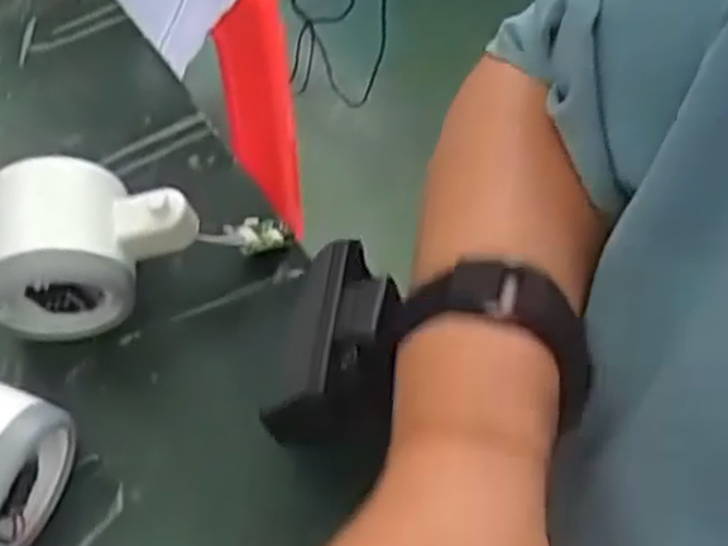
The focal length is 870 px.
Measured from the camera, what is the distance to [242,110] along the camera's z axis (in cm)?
105.1

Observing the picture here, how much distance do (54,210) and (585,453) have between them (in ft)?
0.692

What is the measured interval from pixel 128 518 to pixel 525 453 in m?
0.164

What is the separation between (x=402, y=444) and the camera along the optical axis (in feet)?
0.794

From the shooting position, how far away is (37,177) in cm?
32.4

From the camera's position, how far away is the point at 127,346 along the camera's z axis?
35.0cm

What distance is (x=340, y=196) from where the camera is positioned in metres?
1.357

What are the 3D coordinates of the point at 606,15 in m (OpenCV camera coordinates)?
(0.078, -0.084, 0.291)

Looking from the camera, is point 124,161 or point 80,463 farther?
point 124,161

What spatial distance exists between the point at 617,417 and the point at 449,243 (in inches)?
3.92

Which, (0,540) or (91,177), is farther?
(91,177)

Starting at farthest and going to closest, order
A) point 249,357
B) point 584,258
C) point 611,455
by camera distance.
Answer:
point 249,357
point 584,258
point 611,455

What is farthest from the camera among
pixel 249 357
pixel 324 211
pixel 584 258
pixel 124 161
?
pixel 324 211

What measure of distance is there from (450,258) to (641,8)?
11.2cm

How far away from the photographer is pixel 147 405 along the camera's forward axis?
1.111 ft

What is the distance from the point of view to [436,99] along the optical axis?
4.385ft

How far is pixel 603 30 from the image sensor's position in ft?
0.957

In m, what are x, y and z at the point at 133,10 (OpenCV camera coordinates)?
(-0.196, -0.223, 0.724)

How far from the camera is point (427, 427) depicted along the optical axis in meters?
0.240

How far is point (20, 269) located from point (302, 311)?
0.379ft

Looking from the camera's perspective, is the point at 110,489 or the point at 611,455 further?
the point at 110,489

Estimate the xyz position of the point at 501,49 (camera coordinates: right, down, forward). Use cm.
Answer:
(5.2, -8.6, 34.0)

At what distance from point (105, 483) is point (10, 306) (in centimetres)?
7.6
